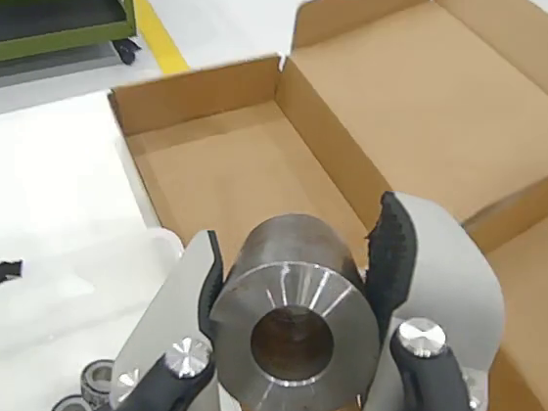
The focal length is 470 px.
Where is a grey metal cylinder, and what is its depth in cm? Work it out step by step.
Position in the image: (298, 332)
Endpoints: (215, 326), (370, 308)
Apparent span = √((370 − 215)² + (326 − 308)²) = 156 px
True span ≈ 3.5 cm
Depth = focal length × true span ÷ apparent span = 470 × 3.5 ÷ 156 = 10.5 cm
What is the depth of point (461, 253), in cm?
9.6
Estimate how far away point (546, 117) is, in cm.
45.5
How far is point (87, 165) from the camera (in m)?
0.526
